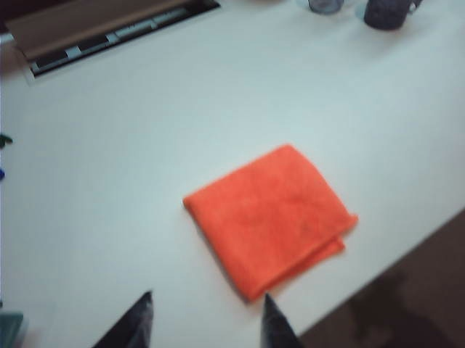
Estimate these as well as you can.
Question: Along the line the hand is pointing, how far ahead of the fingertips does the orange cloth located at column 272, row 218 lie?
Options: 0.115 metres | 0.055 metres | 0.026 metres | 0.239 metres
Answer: 0.239 metres

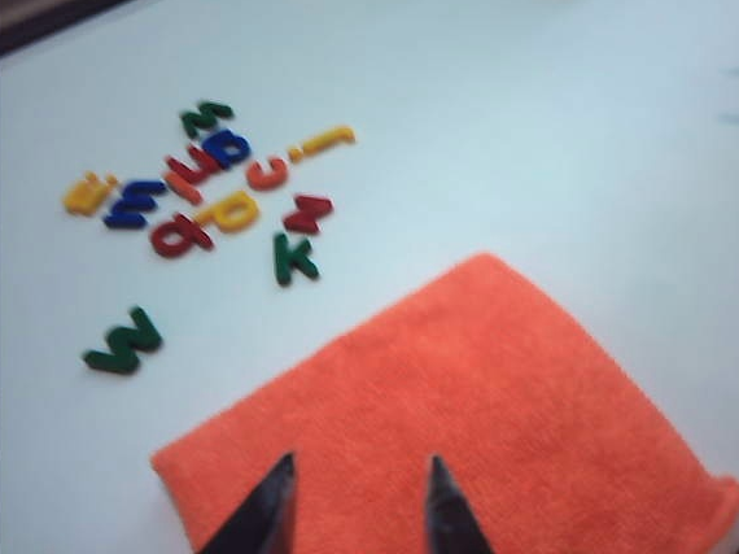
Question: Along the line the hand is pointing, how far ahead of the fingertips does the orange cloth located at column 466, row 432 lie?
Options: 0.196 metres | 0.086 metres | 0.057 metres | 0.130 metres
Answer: 0.086 metres

